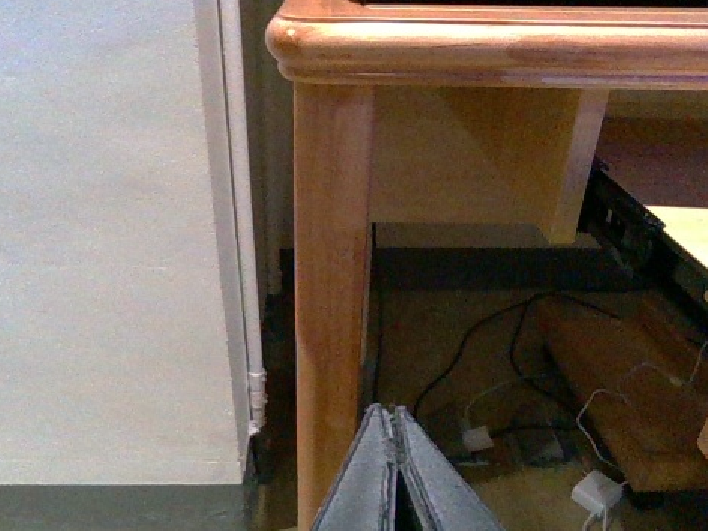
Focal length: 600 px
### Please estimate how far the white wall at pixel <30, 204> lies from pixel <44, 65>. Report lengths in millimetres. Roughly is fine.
143 mm

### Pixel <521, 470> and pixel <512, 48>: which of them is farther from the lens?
pixel <521, 470>

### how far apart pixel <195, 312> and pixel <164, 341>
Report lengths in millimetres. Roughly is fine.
56 mm

